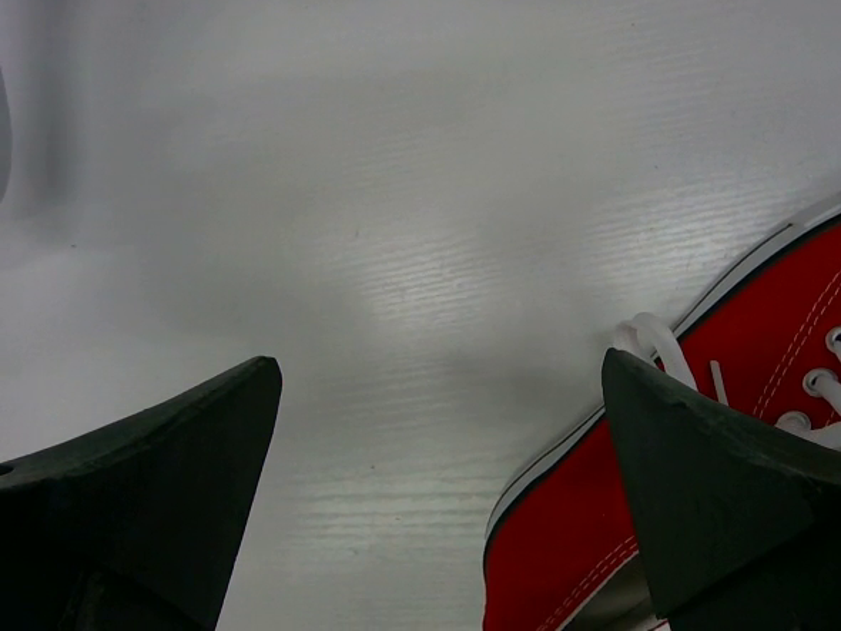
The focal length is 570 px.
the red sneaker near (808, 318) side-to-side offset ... 12 centimetres to the right
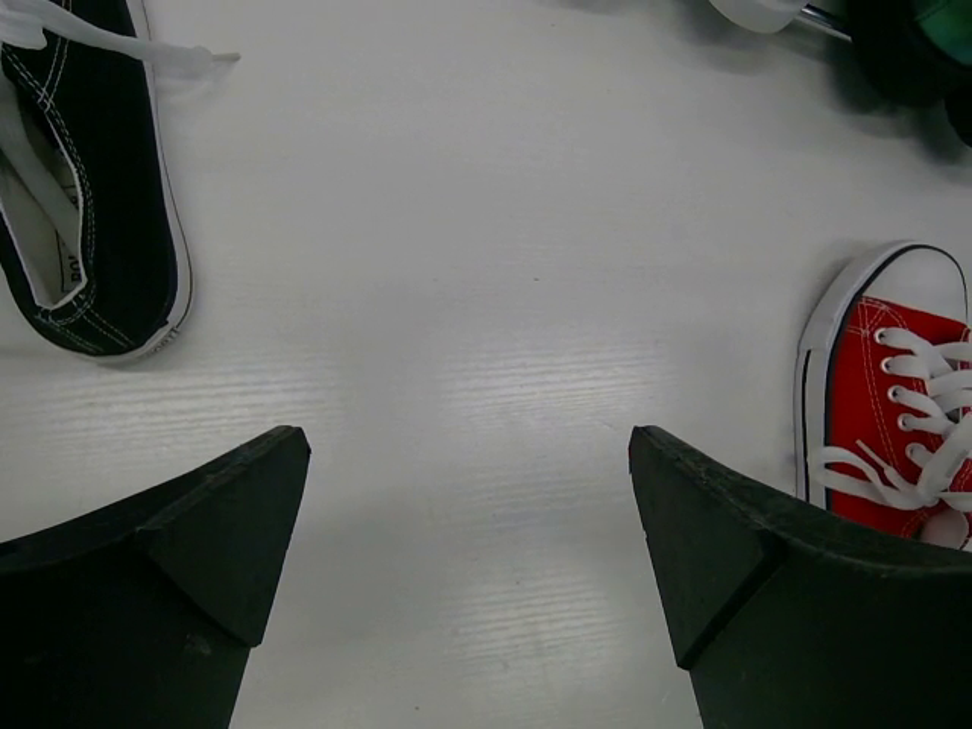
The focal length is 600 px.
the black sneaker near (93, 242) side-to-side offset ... 13 centimetres to the left
